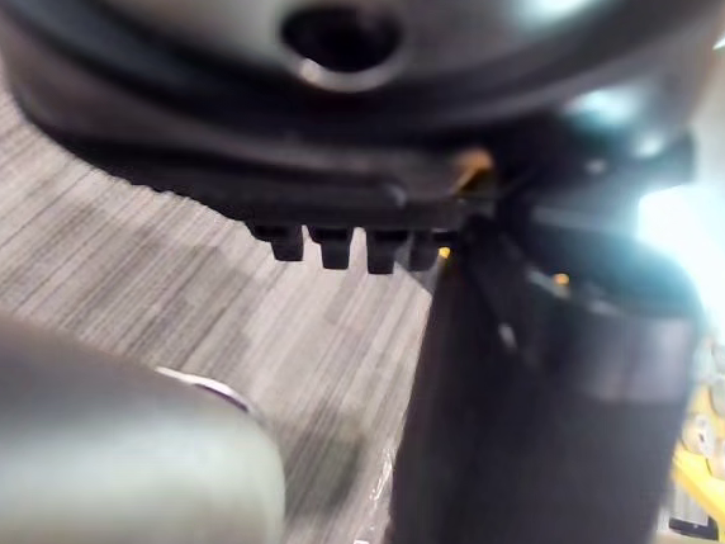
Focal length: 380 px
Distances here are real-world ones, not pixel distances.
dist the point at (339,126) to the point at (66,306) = 62 centimeters
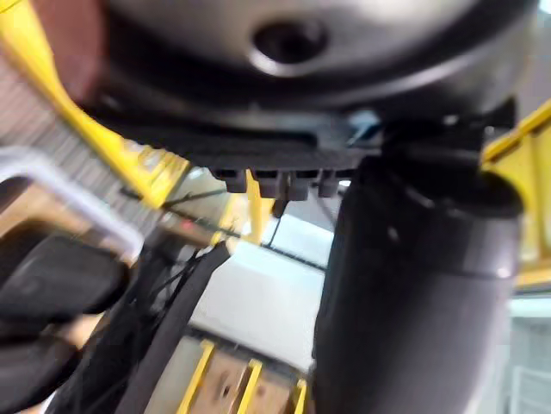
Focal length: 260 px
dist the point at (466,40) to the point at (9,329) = 58 centimeters
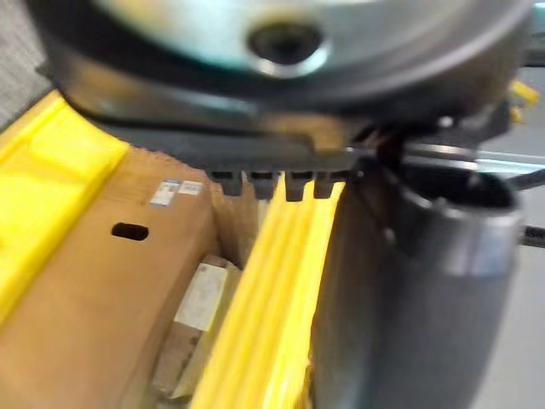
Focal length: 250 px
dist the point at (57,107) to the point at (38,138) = 7 centimeters
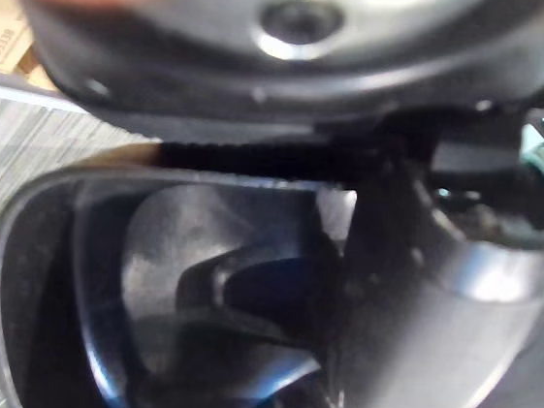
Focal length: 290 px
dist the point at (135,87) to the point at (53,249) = 8 centimeters
